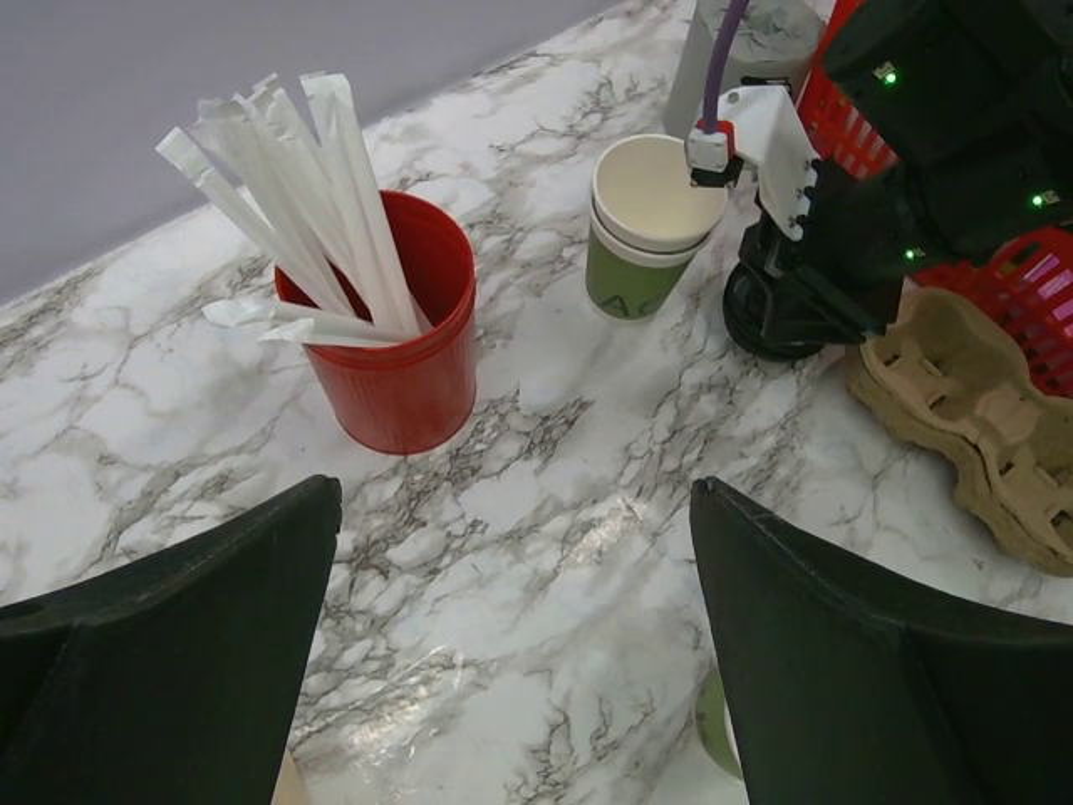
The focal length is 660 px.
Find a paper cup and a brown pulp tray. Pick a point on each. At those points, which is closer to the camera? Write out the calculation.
Paper cup: at (646, 202), depth ≈ 43.4 cm
Brown pulp tray: at (944, 378), depth ≈ 49.5 cm
Comparison: 43.4 < 49.5
Answer: paper cup
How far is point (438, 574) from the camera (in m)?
0.438
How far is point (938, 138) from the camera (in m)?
0.275
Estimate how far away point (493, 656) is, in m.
0.419
